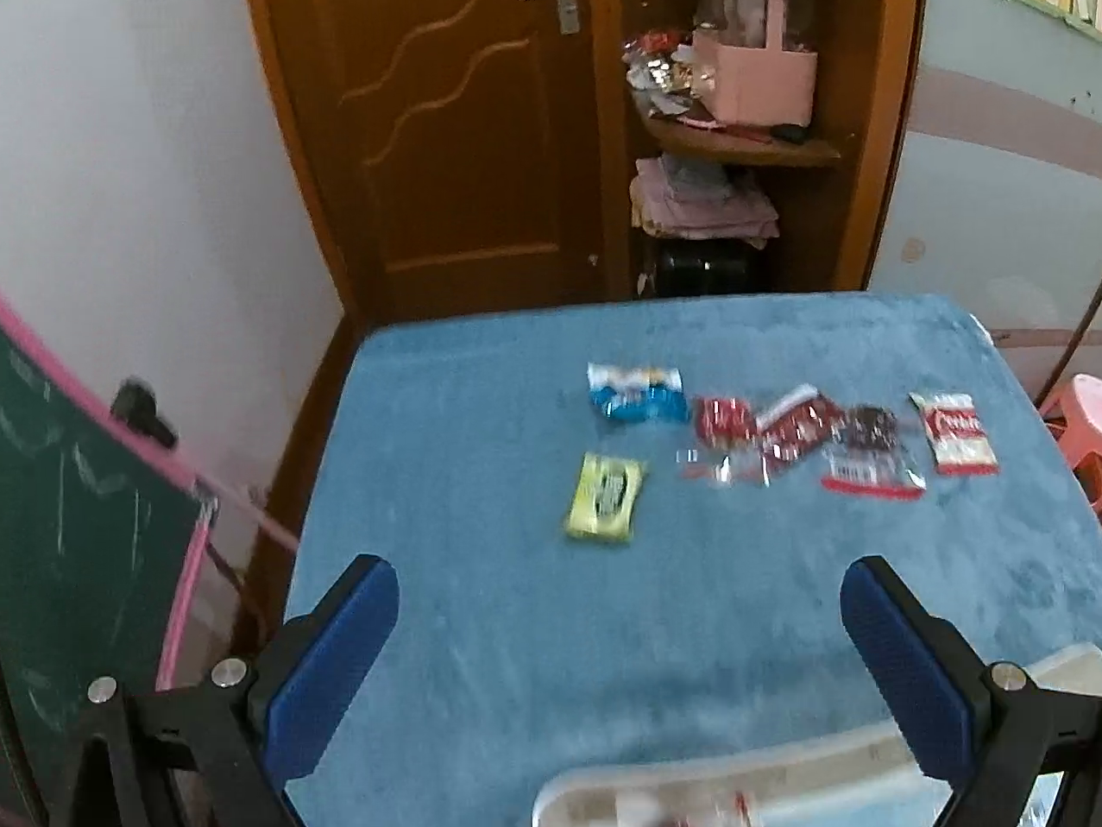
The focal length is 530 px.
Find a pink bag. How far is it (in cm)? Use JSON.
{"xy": [756, 76], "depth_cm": 70.7}
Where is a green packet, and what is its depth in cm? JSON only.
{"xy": [607, 496], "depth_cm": 35.3}
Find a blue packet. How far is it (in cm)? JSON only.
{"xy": [637, 393], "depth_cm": 40.5}
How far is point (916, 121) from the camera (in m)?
0.610
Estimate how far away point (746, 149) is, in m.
0.731
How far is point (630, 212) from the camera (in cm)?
137.2
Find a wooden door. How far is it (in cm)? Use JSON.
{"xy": [445, 85], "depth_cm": 107.8}
